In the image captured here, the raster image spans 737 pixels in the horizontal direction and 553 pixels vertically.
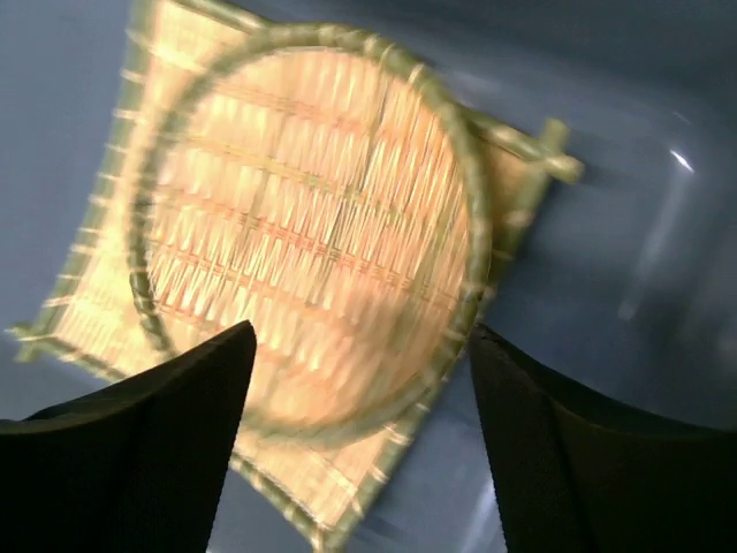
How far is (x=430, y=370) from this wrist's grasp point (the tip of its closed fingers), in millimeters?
50

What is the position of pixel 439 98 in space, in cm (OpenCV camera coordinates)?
(2.3, -6.7, 17.3)

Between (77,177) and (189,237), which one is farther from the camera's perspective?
(77,177)

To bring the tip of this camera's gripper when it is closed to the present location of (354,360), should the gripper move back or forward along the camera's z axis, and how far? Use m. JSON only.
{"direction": "forward", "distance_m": 0.050}

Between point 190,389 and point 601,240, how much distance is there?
16.1cm

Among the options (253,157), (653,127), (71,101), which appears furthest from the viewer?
(71,101)

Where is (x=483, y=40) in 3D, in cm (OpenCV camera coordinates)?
(4.1, -9.2, 17.7)

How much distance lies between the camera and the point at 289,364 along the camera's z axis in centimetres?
21.1

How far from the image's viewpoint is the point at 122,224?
245mm

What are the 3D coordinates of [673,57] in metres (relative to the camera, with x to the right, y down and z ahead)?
(0.096, -0.070, 0.146)

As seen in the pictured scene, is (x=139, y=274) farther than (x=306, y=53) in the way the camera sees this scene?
Yes

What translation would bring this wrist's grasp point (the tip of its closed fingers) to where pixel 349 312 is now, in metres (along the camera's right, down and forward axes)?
(-0.007, -0.002, 0.050)

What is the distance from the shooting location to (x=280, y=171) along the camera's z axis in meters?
0.203

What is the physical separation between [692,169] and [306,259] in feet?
0.519

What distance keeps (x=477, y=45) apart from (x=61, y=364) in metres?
0.294

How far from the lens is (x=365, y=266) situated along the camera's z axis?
0.195 meters

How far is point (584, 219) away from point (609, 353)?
57 millimetres

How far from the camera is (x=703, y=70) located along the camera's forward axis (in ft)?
0.474

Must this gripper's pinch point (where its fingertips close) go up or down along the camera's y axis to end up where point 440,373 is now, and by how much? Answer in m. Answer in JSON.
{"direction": "down", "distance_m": 0.022}

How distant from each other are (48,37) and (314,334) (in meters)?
0.227

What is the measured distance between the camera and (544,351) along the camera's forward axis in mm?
194

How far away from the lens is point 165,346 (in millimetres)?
221

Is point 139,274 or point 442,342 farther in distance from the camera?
point 139,274

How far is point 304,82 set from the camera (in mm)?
190

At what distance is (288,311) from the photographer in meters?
0.210

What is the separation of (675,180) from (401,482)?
0.585 feet

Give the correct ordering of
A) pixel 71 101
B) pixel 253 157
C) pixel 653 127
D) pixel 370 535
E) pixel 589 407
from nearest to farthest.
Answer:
pixel 589 407, pixel 653 127, pixel 253 157, pixel 370 535, pixel 71 101
